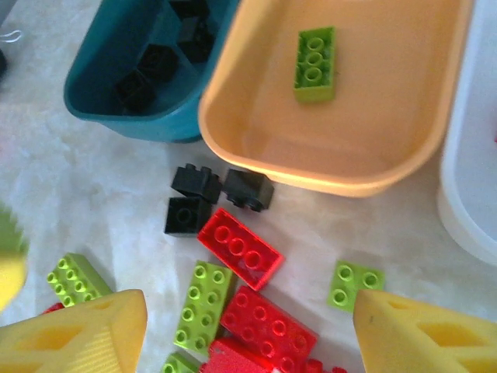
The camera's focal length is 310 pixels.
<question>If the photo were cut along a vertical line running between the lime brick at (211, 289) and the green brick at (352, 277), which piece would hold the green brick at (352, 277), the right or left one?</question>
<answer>Right.</answer>
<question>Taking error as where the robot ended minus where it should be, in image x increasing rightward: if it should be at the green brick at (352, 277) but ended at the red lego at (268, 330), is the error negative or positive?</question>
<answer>Negative.</answer>
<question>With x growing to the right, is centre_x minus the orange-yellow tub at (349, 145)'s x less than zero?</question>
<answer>Yes.</answer>
